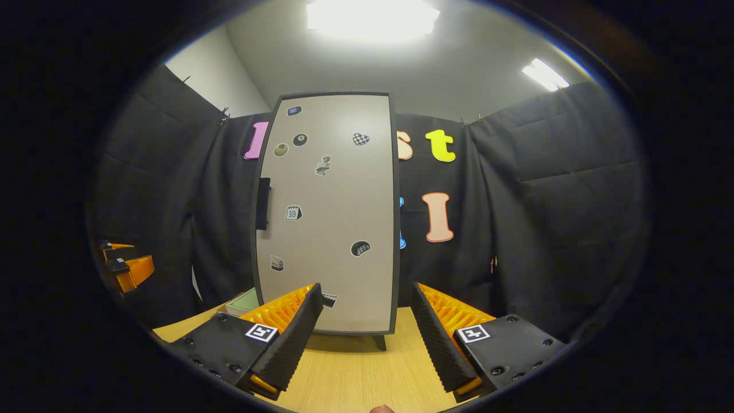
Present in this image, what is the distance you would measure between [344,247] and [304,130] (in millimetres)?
372

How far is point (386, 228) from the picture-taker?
1.382 feet

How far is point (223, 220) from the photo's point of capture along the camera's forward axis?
0.780 metres

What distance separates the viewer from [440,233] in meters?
0.923

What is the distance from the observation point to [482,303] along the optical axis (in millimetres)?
726

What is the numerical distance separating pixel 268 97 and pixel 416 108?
86.32 inches

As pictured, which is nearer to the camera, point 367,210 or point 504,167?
point 367,210

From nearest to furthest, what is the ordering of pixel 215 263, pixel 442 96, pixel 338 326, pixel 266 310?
pixel 266 310, pixel 338 326, pixel 215 263, pixel 442 96

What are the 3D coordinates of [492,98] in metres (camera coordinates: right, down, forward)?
(1.811, -1.851, 1.725)

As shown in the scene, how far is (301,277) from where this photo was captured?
0.401 meters

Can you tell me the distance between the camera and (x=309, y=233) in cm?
41.6

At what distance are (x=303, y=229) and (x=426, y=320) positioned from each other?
373mm

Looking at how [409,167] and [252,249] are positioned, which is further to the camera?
[409,167]

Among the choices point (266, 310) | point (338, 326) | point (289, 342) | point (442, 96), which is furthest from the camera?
point (442, 96)

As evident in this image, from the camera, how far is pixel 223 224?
777mm

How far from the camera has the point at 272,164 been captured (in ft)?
1.412

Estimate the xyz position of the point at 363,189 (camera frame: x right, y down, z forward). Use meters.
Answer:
(-0.010, -0.059, 0.431)

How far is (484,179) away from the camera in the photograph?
2.857 feet

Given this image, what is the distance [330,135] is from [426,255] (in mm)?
831

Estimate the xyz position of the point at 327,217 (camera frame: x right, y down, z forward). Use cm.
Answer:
(-9.4, 1.8, 42.2)

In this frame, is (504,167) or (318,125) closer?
(318,125)

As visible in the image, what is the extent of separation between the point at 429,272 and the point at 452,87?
2540 millimetres

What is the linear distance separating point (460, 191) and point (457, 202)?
0.080 meters
